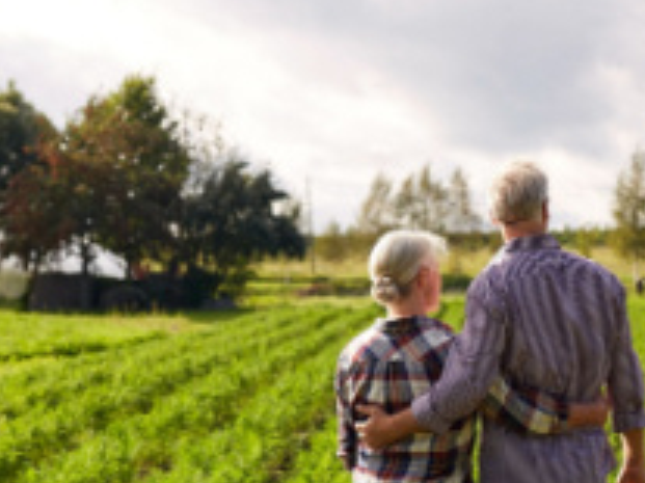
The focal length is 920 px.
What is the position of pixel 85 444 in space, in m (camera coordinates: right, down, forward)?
(-2.28, 2.02, 9.95)

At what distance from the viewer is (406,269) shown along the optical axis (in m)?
3.25

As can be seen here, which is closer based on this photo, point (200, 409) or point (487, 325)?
point (487, 325)

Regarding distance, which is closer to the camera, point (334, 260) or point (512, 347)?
point (512, 347)

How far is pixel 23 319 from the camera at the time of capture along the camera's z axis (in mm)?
33340

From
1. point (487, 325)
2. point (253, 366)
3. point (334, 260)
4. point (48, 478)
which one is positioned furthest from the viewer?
point (334, 260)

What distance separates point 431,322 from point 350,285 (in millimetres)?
58707

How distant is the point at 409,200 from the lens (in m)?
67.5

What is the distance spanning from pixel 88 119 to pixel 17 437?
35.5 m

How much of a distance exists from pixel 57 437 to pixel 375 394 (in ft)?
27.1

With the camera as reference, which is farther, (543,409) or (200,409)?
(200,409)

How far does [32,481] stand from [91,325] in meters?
23.4

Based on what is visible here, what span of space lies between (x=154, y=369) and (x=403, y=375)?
42.6 feet

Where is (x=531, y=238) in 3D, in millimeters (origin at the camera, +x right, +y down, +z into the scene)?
(746, -9, 3198)

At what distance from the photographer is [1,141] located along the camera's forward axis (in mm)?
46285

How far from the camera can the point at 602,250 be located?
62917mm

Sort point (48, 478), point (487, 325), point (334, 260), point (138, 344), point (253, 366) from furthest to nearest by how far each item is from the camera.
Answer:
point (334, 260) > point (138, 344) > point (253, 366) > point (48, 478) > point (487, 325)

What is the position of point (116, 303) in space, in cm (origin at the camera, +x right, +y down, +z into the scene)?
(-838, 263, 4180)

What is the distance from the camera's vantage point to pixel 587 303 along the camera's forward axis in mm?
3083

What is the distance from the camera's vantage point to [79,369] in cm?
1643

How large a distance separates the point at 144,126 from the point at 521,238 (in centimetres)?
4209

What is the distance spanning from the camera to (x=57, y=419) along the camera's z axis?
1115cm

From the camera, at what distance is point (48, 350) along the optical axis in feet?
74.4
